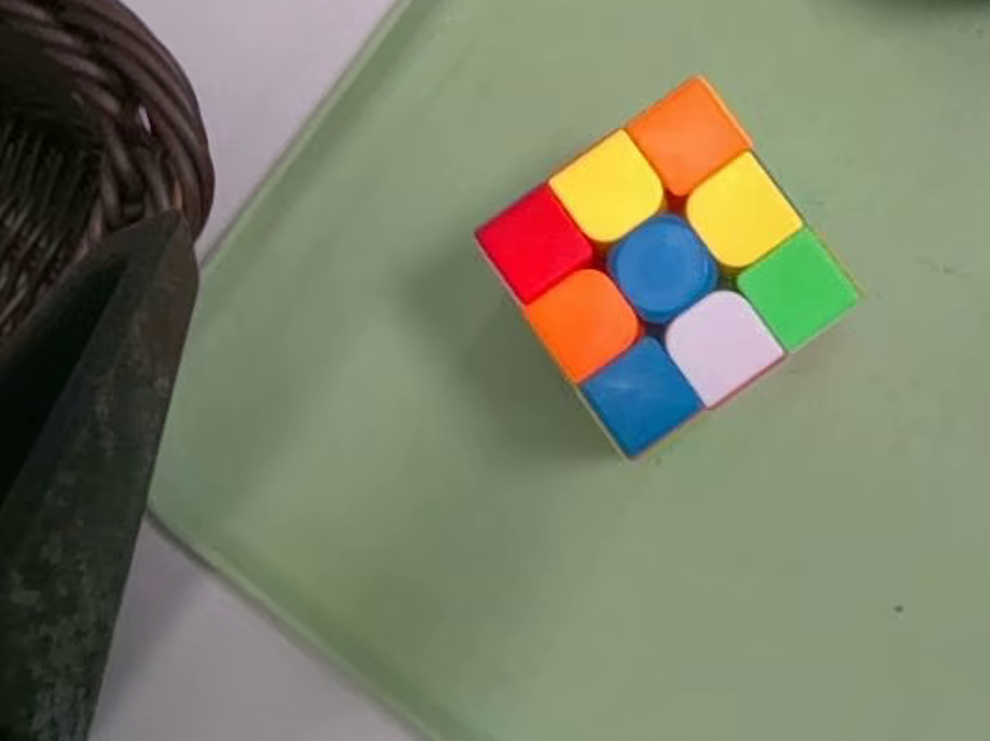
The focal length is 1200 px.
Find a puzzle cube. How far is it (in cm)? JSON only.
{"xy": [665, 262], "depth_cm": 23.3}
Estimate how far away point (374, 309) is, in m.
0.297
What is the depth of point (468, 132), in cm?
29.8
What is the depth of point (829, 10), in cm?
29.0
